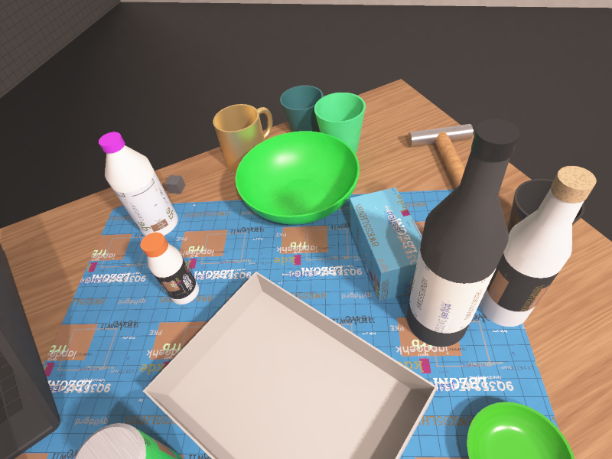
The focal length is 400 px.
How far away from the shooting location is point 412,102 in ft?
2.75

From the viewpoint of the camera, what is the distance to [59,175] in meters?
2.01

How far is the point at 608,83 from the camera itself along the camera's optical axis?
2043 millimetres

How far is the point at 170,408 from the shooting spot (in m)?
0.49

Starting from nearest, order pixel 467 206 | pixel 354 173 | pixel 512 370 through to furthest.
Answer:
pixel 467 206, pixel 512 370, pixel 354 173

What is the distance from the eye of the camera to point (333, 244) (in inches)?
24.53

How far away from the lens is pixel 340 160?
2.277 feet

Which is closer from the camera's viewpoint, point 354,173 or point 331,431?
point 331,431

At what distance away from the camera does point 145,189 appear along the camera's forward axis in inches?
23.46

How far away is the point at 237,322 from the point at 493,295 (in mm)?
329

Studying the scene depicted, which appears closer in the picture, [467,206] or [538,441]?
[467,206]

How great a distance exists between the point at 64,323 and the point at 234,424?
0.986 feet

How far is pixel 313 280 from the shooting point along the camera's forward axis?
1.922 feet

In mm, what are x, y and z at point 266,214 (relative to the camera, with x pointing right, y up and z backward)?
(-58, 22, -596)

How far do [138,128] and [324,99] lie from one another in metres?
1.78

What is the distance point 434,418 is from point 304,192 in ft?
1.29

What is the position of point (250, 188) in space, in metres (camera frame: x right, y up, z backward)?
(-0.093, 0.069, -0.678)
